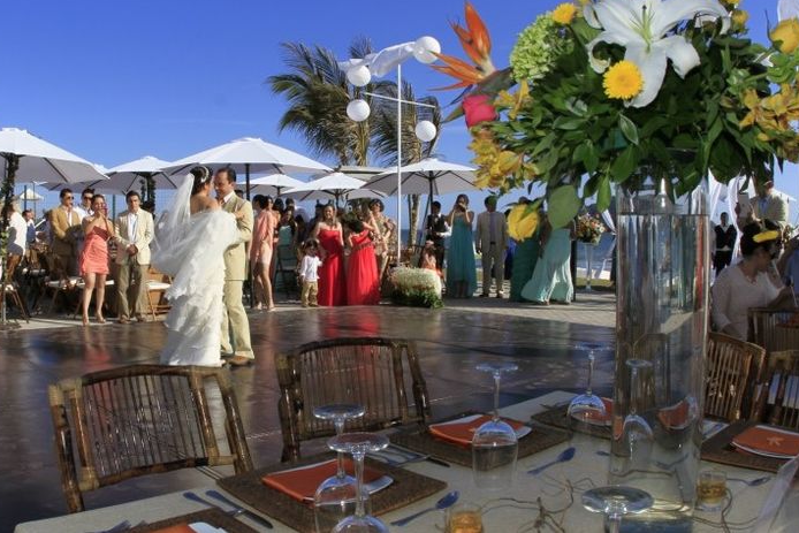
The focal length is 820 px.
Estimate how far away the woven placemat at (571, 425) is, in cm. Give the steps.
Edge pixels: (533, 415), (611, 430)
Actual size across the view ≈ 26.1 cm
Size in pixels = √((611 − 533)² + (430 − 415)²) = 79 px
Depth = focal length × actual size ÷ size in pixels = 820 × 26.1 ÷ 79 = 270.9 cm
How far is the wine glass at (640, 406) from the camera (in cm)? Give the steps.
Edge pixels: (637, 359), (639, 470)
Actual size across the view ≈ 24.4 cm
Size in pixels = √((639 − 637)² + (470 − 359)²) = 111 px
Depth = focal length × actual size ÷ size in pixels = 820 × 24.4 ÷ 111 = 180.3 cm
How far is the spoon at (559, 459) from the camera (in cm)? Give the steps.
Edge pixels: (529, 474), (575, 447)
Actual size across the view ≈ 15.3 cm
Size in pixels = √((575 − 529)² + (474 − 447)²) = 53 px
Depth = focal length × actual size ÷ size in pixels = 820 × 15.3 ÷ 53 = 236.7 cm
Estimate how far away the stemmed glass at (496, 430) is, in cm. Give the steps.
Edge pixels: (501, 362), (491, 490)
Actual size across the view ≈ 31.7 cm
Size in pixels = √((501 − 491)² + (490 − 362)²) = 128 px
Depth = focal length × actual size ÷ size in pixels = 820 × 31.7 ÷ 128 = 203.1 cm
